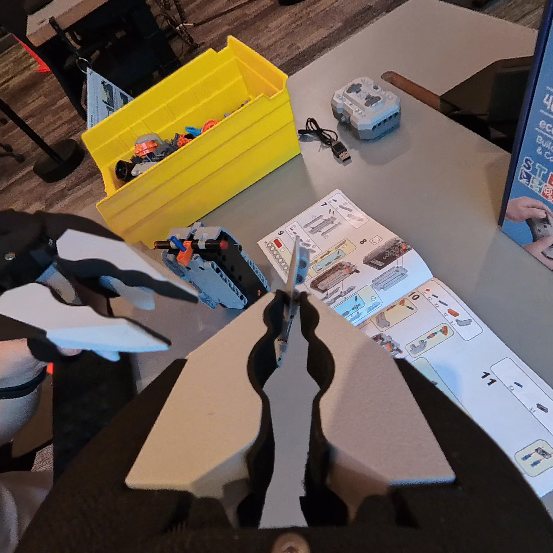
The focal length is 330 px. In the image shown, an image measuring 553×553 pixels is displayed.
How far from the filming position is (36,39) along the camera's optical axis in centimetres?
130.2

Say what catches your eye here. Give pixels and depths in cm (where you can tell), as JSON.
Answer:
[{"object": "yellow bin", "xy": [200, 167], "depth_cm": 46.2}, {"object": "thin light-grey building beam", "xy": [297, 265], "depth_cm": 13.6}, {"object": "USB cable", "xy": [325, 139]}, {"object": "open instruction booklet", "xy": [415, 313], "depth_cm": 30.0}]

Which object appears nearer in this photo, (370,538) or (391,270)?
(370,538)

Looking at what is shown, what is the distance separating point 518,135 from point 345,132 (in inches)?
11.10

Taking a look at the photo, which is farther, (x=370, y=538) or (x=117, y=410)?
(x=117, y=410)

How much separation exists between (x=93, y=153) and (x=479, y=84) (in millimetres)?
577

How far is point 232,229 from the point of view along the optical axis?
48.0 cm

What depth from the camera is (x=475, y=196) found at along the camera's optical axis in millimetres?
360

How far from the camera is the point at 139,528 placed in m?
0.053

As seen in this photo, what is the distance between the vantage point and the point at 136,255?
22.5 cm

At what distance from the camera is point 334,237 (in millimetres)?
396

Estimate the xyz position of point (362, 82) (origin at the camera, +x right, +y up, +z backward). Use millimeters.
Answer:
(122, 264, -497)

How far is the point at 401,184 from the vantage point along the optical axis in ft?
1.343

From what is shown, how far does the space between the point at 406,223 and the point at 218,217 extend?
10.35 inches

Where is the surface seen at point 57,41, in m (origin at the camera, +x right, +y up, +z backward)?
(-0.968, 1.031, -1.725)

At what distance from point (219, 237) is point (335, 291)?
0.125 metres

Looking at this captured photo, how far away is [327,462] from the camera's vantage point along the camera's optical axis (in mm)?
66

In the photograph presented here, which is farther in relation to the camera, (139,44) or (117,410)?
(139,44)
